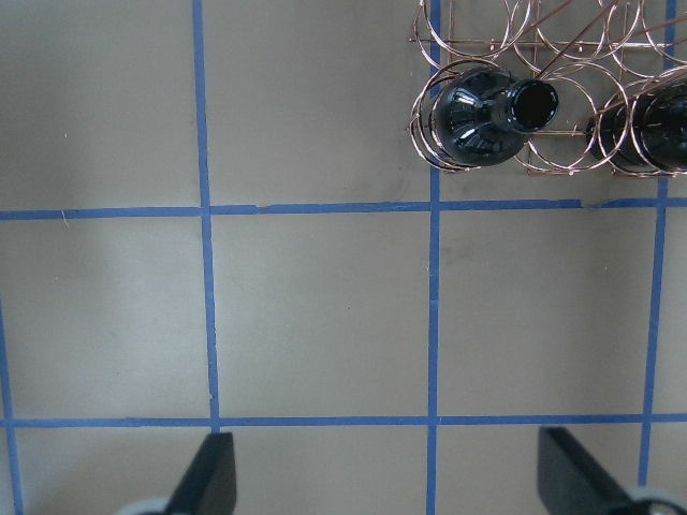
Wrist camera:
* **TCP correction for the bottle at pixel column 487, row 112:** right: 8 centimetres; up: 13 centimetres
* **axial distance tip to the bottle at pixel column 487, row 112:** 18 centimetres
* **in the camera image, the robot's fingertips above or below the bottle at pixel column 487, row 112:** below
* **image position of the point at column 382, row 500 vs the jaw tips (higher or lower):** lower
